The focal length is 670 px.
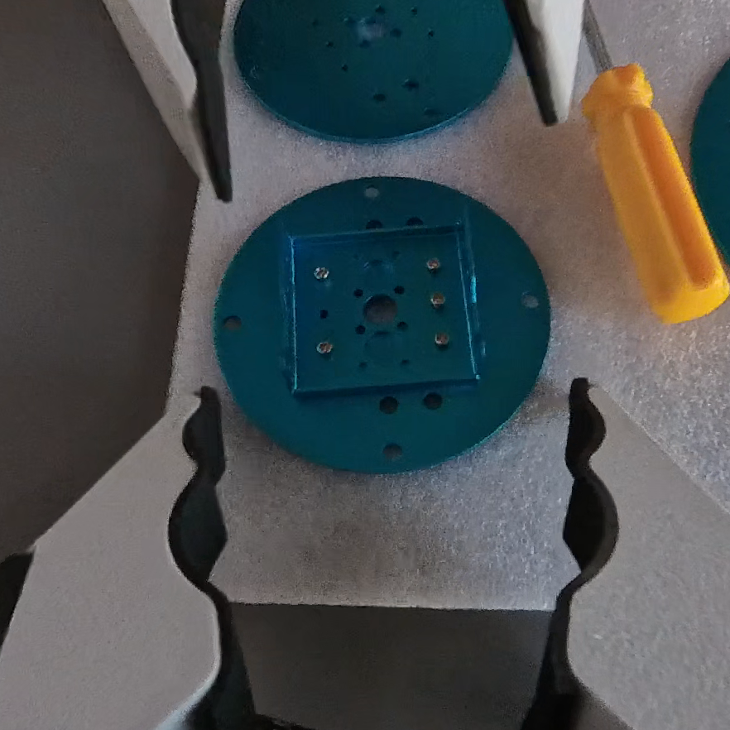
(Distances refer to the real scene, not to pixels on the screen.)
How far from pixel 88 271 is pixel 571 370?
0.126 metres

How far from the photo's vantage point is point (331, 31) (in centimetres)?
20.6

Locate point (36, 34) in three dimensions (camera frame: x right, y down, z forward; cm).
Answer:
(-9.9, -9.7, 22.4)

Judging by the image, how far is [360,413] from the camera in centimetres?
15.1

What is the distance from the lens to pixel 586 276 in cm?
16.6

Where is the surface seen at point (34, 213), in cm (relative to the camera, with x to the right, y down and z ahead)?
(-8.8, -3.8, 19.3)

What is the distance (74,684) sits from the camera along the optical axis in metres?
0.070

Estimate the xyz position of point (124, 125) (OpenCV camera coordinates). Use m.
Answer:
(-0.067, -0.065, 0.204)

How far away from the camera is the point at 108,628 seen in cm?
7.7

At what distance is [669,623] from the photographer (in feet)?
0.240

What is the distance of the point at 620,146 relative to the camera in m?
0.165

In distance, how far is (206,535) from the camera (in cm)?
10.4

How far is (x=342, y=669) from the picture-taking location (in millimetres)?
132
